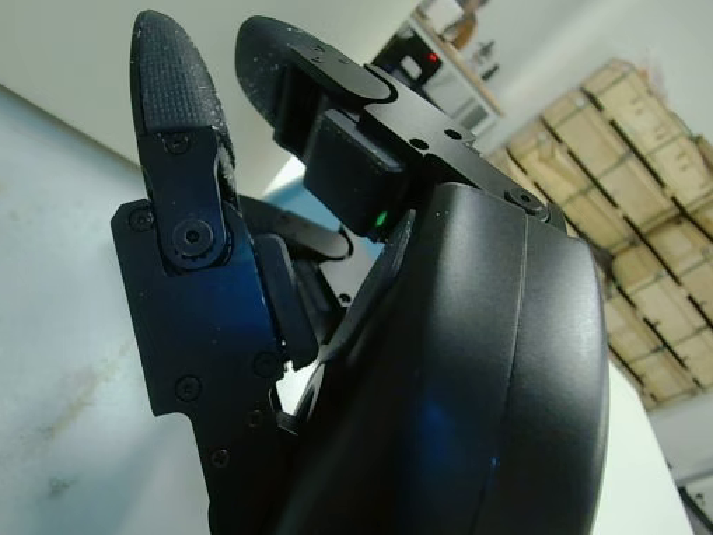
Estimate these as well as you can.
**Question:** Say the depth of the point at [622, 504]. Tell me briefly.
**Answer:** Roughly 0.362 meters from the viewpoint.

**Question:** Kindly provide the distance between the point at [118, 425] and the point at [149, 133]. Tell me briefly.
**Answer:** ~0.079 meters

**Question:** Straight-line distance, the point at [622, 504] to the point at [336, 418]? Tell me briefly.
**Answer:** Just about 0.411 meters.

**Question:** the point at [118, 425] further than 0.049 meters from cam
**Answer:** Yes

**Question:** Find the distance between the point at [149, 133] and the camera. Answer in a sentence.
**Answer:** It's 0.071 meters away.

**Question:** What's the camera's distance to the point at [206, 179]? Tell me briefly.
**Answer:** 0.072 meters.

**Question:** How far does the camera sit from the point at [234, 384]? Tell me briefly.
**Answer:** Depth: 0.070 meters.

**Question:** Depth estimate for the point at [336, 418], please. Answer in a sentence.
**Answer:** The point at [336, 418] sits about 0.060 meters away.

